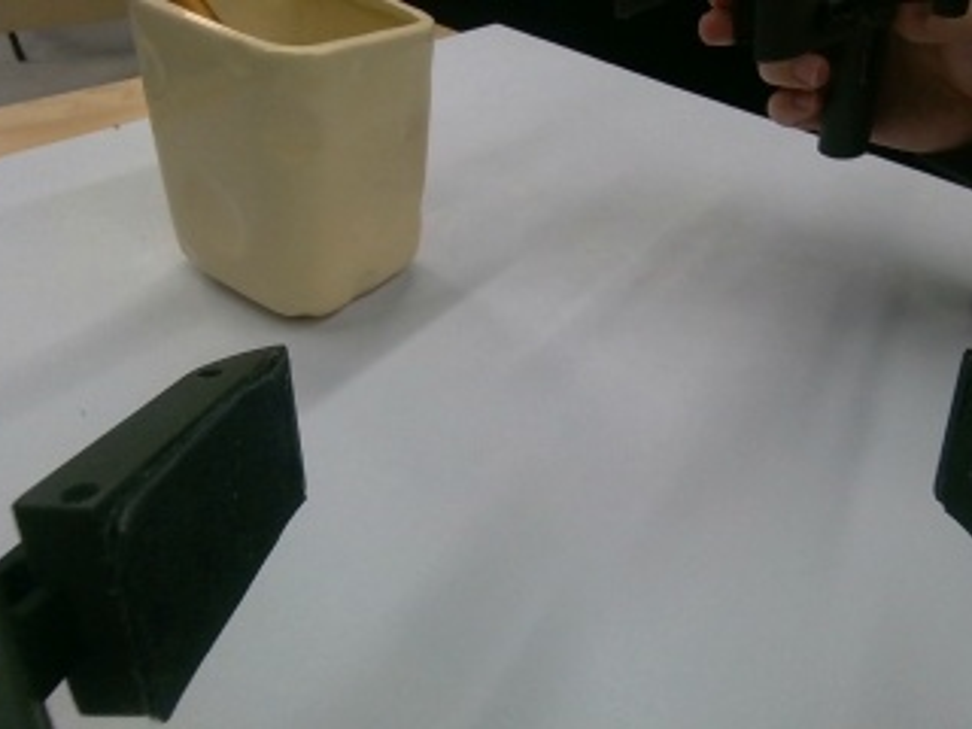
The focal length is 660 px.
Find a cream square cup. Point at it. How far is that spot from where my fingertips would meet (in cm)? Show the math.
Where the fingertips would meet: pixel (608, 376), depth ≈ 11.2 cm
Cream square cup: pixel (284, 86), depth ≈ 20.6 cm
Forward = object depth − fingertip depth = 20.6 − 11.2 = 9.4 cm
Right of the fingertips ≈ -9.3 cm
Down from the fingertips ≈ -8.9 cm
Distance = √(forward² + right² + down²) = √(9.4² + (-9.3)² + (-8.9)²) = 15.9 cm
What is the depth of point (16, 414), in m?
0.217
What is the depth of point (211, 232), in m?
0.257
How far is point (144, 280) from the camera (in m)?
0.277
